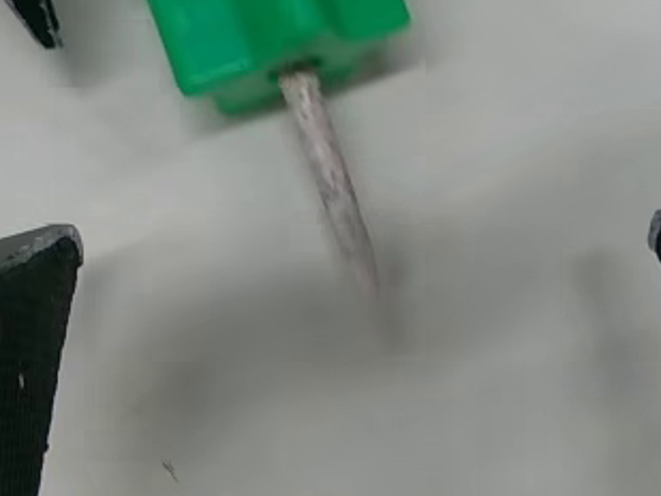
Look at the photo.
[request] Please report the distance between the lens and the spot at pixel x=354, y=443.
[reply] Close to 12.2 centimetres.
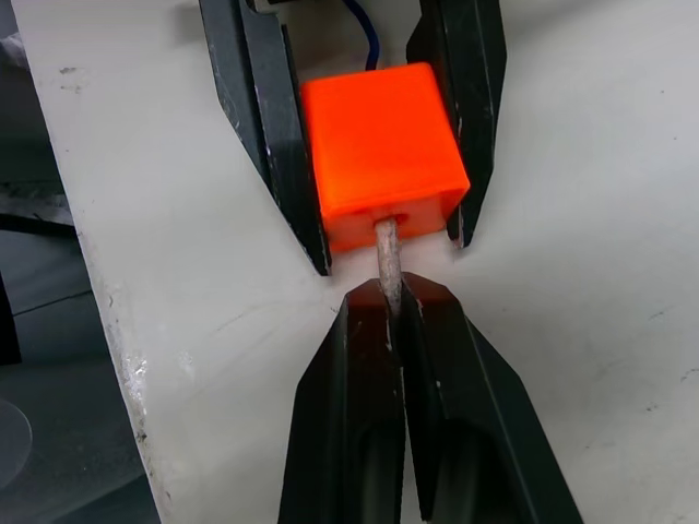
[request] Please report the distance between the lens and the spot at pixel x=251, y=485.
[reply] Close to 9.3 centimetres.
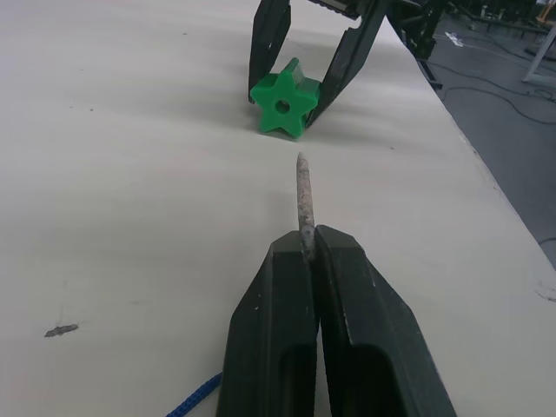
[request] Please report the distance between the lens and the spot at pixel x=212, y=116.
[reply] Close to 18.6 centimetres.
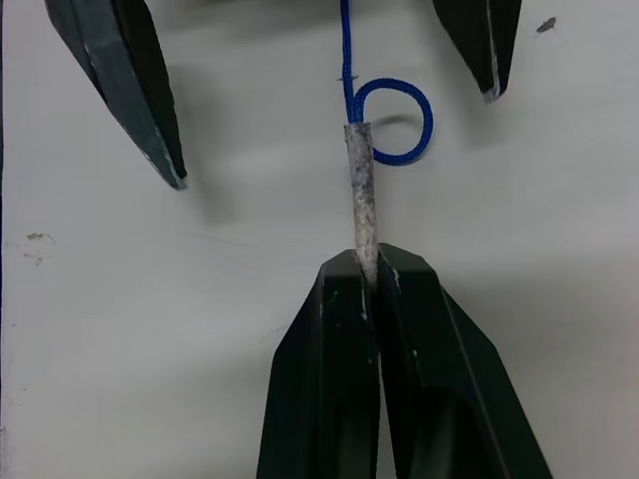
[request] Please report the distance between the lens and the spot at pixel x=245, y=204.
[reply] Close to 11.4 centimetres.
